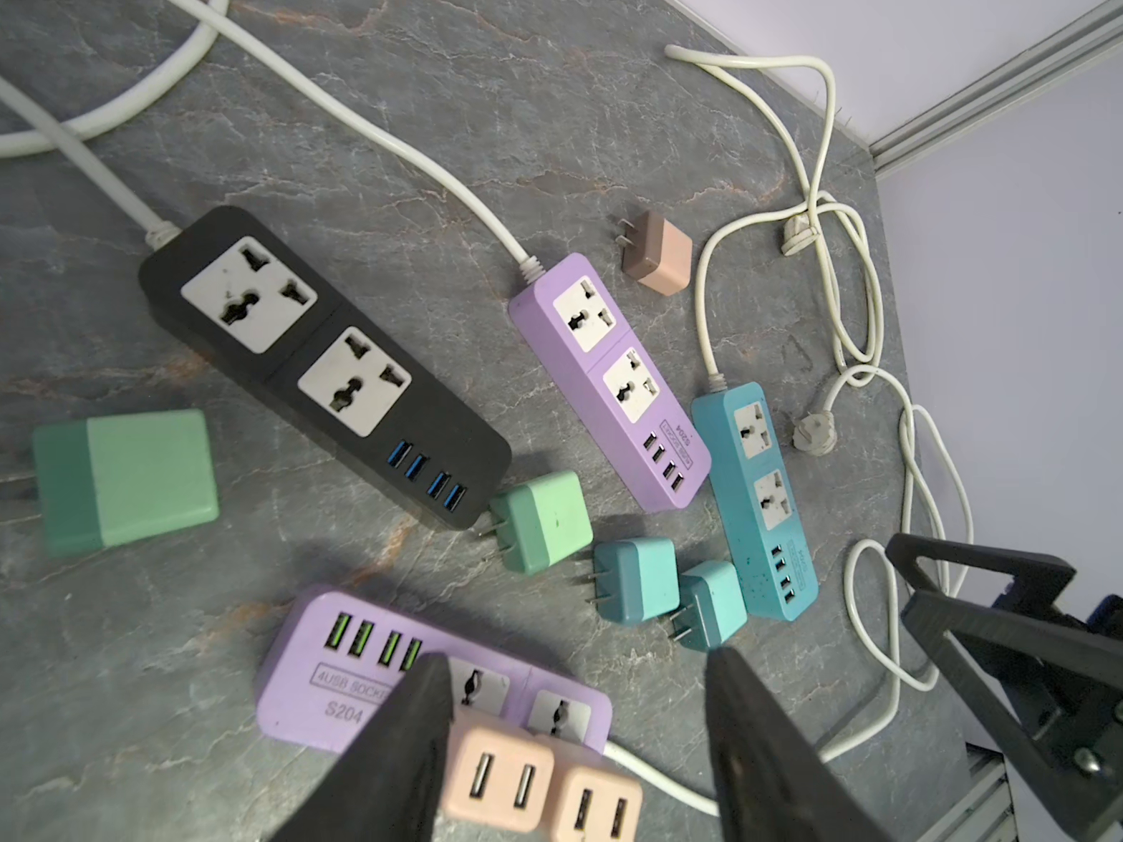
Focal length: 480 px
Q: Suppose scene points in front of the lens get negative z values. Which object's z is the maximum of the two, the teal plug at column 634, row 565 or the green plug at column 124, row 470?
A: The green plug.
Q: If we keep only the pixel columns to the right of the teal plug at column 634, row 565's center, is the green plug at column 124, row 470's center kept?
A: No.
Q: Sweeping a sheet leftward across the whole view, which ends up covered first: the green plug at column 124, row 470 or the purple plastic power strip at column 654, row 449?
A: The purple plastic power strip.
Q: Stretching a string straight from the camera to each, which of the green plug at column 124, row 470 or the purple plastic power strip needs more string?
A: The purple plastic power strip.
